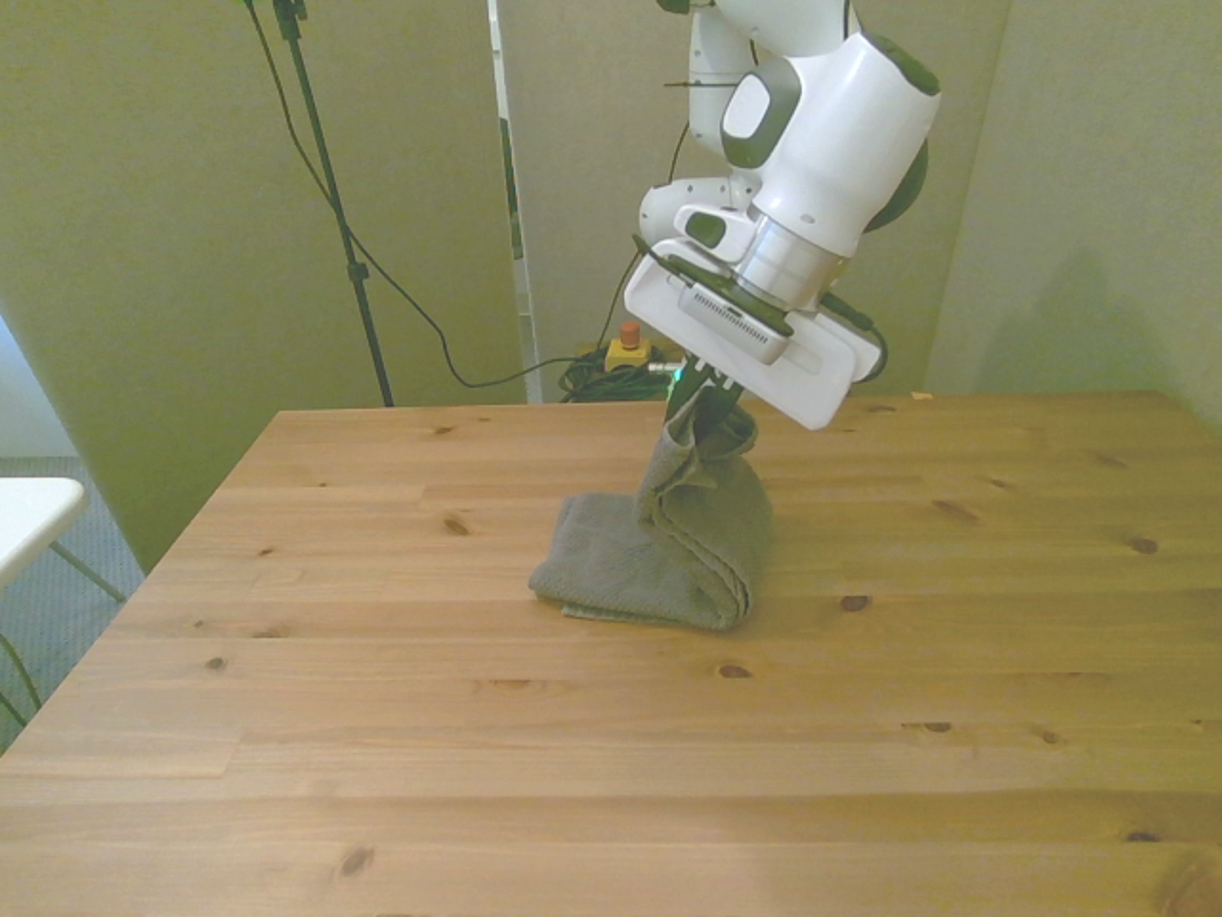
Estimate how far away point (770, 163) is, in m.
0.56
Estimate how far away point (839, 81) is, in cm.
50.2
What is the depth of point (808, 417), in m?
0.59
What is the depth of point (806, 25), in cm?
69.1
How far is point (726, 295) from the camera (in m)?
0.59
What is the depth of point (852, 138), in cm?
49.8
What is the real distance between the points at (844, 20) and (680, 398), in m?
0.38
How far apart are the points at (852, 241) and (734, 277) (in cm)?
9.0
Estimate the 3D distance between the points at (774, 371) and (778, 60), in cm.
23.5
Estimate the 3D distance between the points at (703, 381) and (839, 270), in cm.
13.9
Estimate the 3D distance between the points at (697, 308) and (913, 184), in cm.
20.5
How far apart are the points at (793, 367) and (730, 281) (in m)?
0.08
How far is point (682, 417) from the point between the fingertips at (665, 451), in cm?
4.3
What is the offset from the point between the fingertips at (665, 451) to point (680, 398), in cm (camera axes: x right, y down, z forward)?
1.1, -4.5, -3.4
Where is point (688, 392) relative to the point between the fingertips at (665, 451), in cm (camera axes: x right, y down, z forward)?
1.7, -5.0, -3.9
